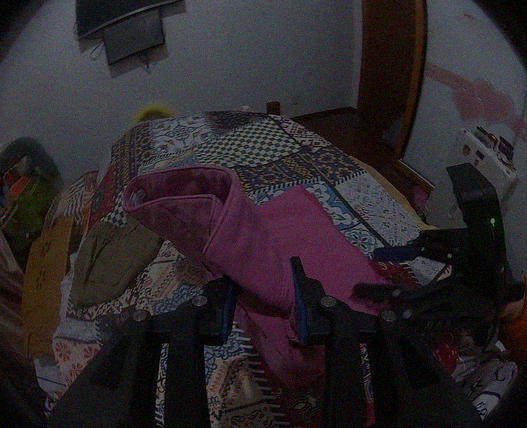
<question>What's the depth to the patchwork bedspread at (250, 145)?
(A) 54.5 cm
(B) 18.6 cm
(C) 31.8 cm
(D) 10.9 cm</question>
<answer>A</answer>
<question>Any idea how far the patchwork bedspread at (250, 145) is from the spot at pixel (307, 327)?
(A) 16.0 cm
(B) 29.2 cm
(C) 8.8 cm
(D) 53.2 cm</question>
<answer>D</answer>
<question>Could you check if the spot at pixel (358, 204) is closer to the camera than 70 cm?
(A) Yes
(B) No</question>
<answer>A</answer>
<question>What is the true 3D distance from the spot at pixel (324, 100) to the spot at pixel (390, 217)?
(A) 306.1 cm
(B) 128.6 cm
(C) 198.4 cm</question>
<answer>C</answer>
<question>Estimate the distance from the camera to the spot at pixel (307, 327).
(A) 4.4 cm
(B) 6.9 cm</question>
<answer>B</answer>
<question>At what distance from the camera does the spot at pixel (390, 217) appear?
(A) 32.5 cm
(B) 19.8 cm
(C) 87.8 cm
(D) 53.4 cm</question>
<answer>A</answer>
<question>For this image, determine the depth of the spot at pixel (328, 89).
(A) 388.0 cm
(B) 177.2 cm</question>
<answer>B</answer>
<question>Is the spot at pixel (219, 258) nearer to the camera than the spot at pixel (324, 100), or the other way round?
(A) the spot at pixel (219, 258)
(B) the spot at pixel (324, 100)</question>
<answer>A</answer>
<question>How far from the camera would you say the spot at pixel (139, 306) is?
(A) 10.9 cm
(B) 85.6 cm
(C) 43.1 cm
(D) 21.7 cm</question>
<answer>D</answer>
